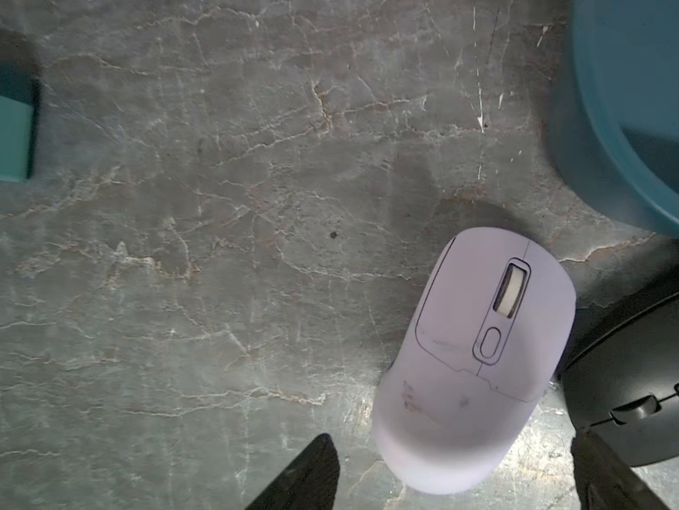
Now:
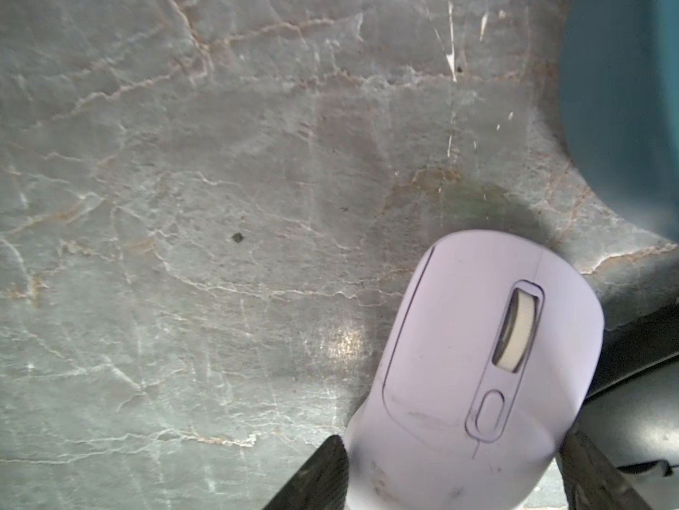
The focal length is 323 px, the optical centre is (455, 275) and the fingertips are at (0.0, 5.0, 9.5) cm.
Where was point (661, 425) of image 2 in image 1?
[643, 365]
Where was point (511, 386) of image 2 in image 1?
[506, 326]
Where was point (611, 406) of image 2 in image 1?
[602, 354]
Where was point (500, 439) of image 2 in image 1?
[497, 363]
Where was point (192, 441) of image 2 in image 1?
[276, 398]
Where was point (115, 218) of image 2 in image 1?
[255, 222]
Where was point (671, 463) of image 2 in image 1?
[657, 397]
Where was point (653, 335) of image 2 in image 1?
[635, 303]
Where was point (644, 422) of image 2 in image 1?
[629, 364]
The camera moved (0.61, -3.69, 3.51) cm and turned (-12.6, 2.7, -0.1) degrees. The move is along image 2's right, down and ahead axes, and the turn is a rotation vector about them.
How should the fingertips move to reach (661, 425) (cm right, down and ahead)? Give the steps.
Same point in image 1: (643, 365)
Lens distortion: small
Without the rotation = (643, 365) rotated by (12.6, -2.7, 0.1) degrees = (617, 291)
Parallax in y = 291 - 425 = -134 px
Pixels from centre = 291 - 275 = 16 px
Depth = (focal length * move down - pixels from centre * move ahead) / parallax = (323 * (-3.69) - 16 * 3.51) / (-134) = (-1191.87 - 56.16) / (-134) = -1248.03 / (-134) = 9.3 cm
Right of the camera ≈ 6.0 cm
Down from the camera ≈ 4.1 cm
Offset = (right, down, depth) - fingertips = (6.0, 4.1, 9.3) - (0.0, 5.0, 9.5) = (6.0, -0.9, -0.2) cm
Would closing now pinch that exact spot? no
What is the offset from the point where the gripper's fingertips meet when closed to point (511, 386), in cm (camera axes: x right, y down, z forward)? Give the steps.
Same point in image 1: (506, 326)
Lens distortion: small
Without the rotation = (506, 326) rotated by (12.6, -2.7, 0.1) degrees = (490, 254)
Parallax in y = 254 - 386 = -132 px
Pixels from centre = 254 - 275 = -21 px
Depth = (focal length * move down - pixels from centre * move ahead) / parallax = (323 * (-3.69) - (-21) * 3.51) / (-132) = (-1191.87 - (-73.71)) / (-132) = -1118.16 / (-132) = 8.5 cm
Right of the camera ≈ 1.5 cm
Down from the camera ≈ 2.7 cm
Offset = (right, down, depth) - fingertips = (1.5, 2.7, 8.5) - (0.0, 5.0, 9.5) = (1.5, -2.3, -1.0) cm
Would closing now pinch that exact spot? no
